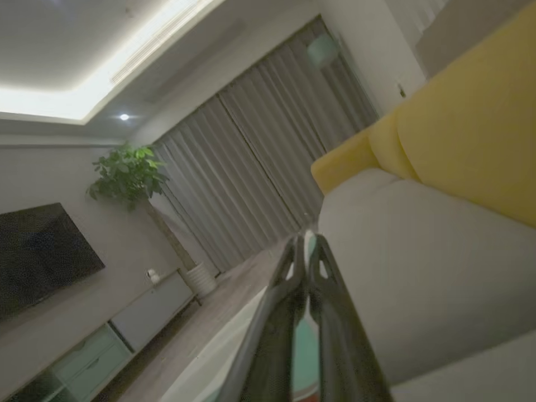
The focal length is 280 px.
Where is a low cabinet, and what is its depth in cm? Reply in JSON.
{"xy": [147, 312], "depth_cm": 233.4}
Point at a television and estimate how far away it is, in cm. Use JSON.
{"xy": [14, 262], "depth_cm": 183.9}
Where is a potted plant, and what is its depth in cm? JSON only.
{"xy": [126, 172], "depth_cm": 286.9}
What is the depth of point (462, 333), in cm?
41.1
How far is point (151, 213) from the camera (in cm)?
323.4
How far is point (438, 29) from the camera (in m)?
1.076
